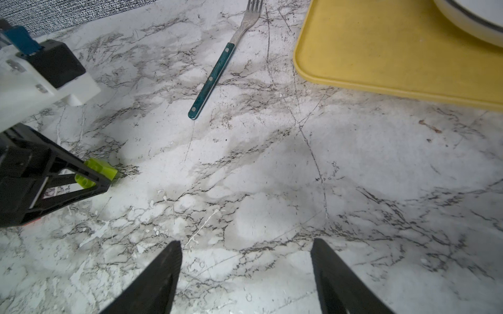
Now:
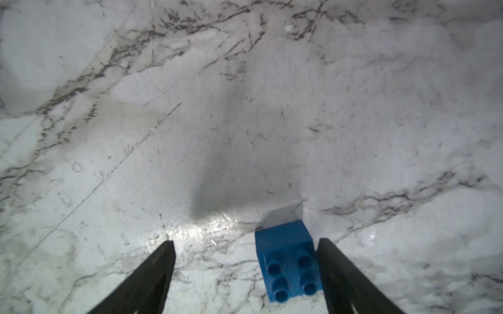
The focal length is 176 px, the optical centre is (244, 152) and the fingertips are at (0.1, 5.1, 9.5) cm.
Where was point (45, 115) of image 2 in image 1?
[243, 254]
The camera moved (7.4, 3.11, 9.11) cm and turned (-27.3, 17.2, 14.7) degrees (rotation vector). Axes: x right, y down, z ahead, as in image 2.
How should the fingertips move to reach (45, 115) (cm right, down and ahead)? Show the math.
Match in image 1: (243, 254)
Lens distortion: small
With the camera's turn undone = (243, 254) rotated by (27.3, -17.2, -14.7) degrees = (205, 166)
Parallax in x = 205 - 45 = 160 px
Pixels from centre = 205 - 244 = -39 px
Depth = (focal length * move right - pixels from centre * move ahead) / parallax = (176 * 7.4 - (-39) * 9.11) / 160 = (1302.4 - (-355.29)) / 160 = 1657.69 / 160 = 10.4 cm
Right of the camera: about -11.8 cm
Down from the camera: about -2.0 cm
From the fingertips = (right, down, depth) - fingertips = (-11.8, -2.0, 10.4) - (0.1, 5.1, 9.5) = (-11.9, -7.1, 0.9) cm
Is that point where the fingertips would close? no
